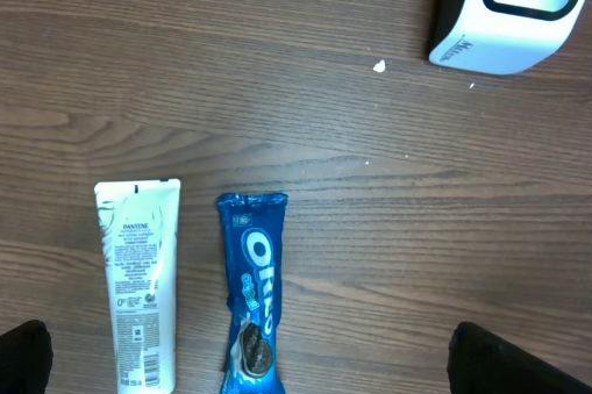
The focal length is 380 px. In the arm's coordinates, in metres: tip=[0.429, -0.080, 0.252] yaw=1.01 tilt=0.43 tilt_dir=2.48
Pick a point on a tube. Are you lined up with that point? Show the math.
Tube: at (138, 203)
Going straight down, the gripper lands at: (231, 240)
Offset right in the picture ≈ -0.083 m
Offset up in the picture ≈ 0.031 m
Picture right, in the arm's axes = (cos(yaw), sin(yaw)) = (cos(1.01), sin(1.01)) = (0.532, 0.847)
Picture up, in the arm's axes = (-sin(yaw), cos(yaw)) = (-0.847, 0.532)
Move = offset right * picture right + offset up * picture up = -0.083 * (0.532, 0.847) + 0.031 * (-0.847, 0.532) = (-0.070, -0.054) m
Goal = tip + move = (0.429, -0.080) + (-0.070, -0.054) = (0.359, -0.134) m
Length of the move = sqrt((-0.070)^2 + (-0.054)^2) = 0.088 m
Lined up (within 0.02 m)? 0.088 >= 0.02, so no
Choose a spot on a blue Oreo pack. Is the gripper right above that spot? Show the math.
Blue Oreo pack: at (251, 214)
Going straight down, the gripper lands at: (231, 240)
Offset right in the picture ≈ 0.018 m
Offset up in the picture ≈ 0.023 m
Picture right, in the arm's axes = (cos(yaw), sin(yaw)) = (cos(1.01), sin(1.01)) = (0.532, 0.847)
Picture up, in the arm's axes = (-sin(yaw), cos(yaw)) = (-0.847, 0.532)
Move = offset right * picture right + offset up * picture up = 0.018 * (0.532, 0.847) + 0.023 * (-0.847, 0.532) = (-0.010, 0.027) m
Goal = tip + move = (0.429, -0.080) + (-0.010, 0.027) = (0.419, -0.053) m
Length of the move = sqrt((-0.010)^2 + 0.027^2) = 0.029 m
Lined up (within 0.02 m)? 0.029 >= 0.02, so no
